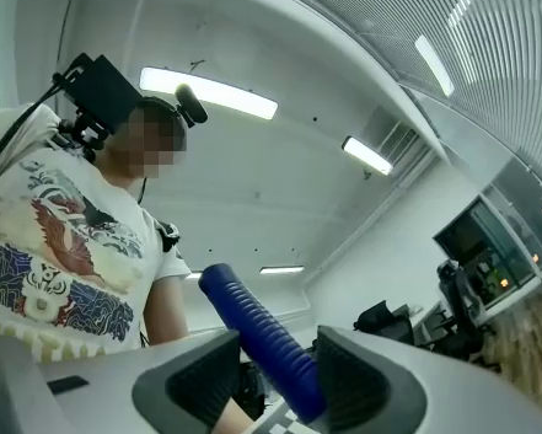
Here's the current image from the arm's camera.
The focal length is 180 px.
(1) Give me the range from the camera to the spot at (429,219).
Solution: 2857 mm
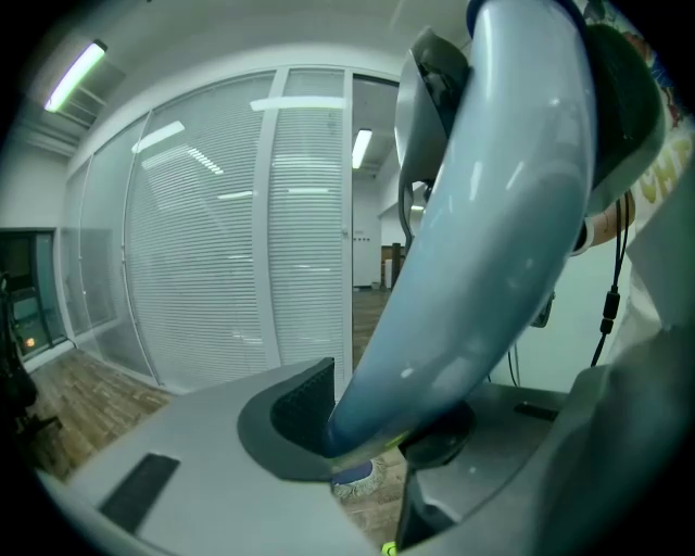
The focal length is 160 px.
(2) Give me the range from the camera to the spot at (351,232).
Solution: 854 mm
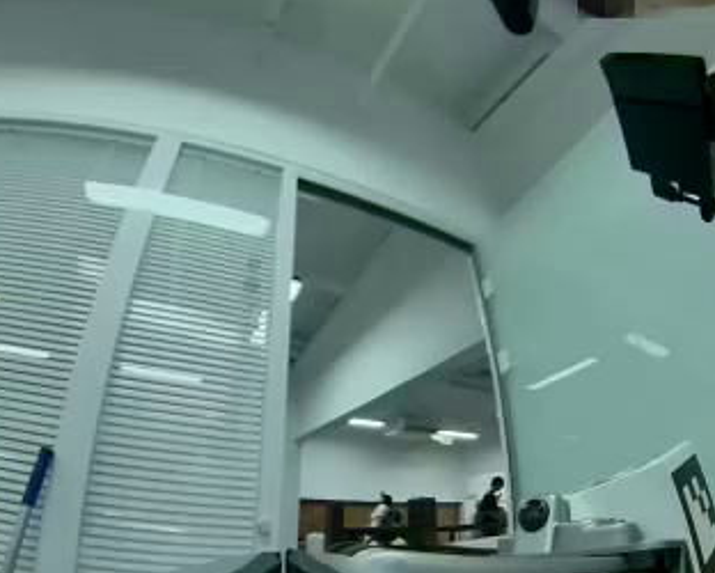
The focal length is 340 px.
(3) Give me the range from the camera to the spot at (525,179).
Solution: 2329 mm
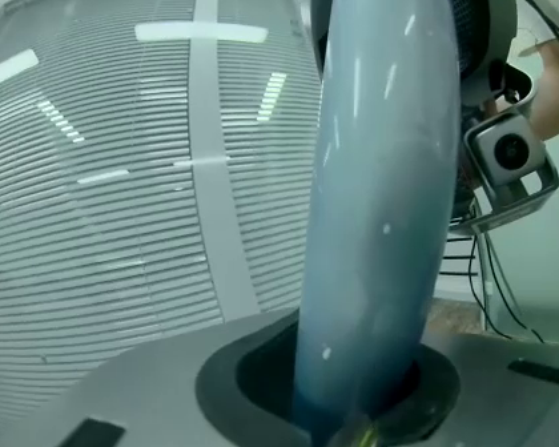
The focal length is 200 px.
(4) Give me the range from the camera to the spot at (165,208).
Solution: 462 mm
